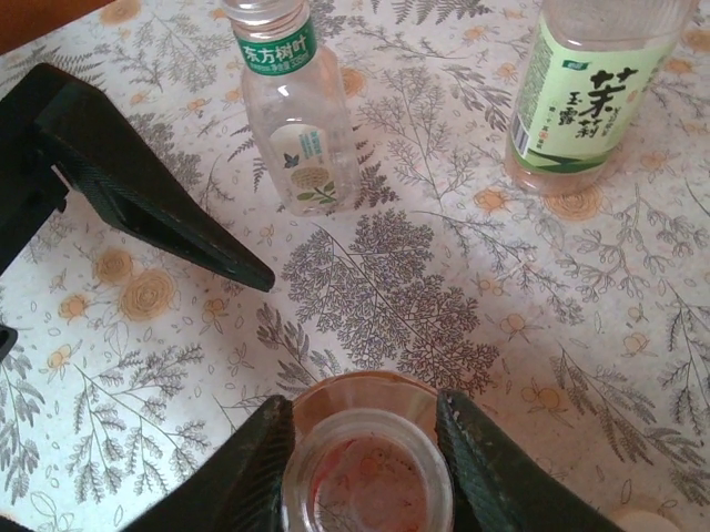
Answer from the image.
[INFO] the green-label bottle at [594, 89] z distance from camera (inches): 9
[INFO] the spot at [95, 102] depth value (inches): 5
[INFO] depth at the spot at [134, 486] (inches): 10
[INFO] the spot at [687, 93] depth estimate (inches): 13
[INFO] greater camera distance (the spot at [597, 501], the spot at [667, 259]): spot at [667, 259]
[INFO] far object the spot at [478, 171] vs the spot at [306, 353]: spot at [478, 171]
[INFO] spatial distance the spot at [667, 259] to the green-label bottle at [594, 89] (inches): 5
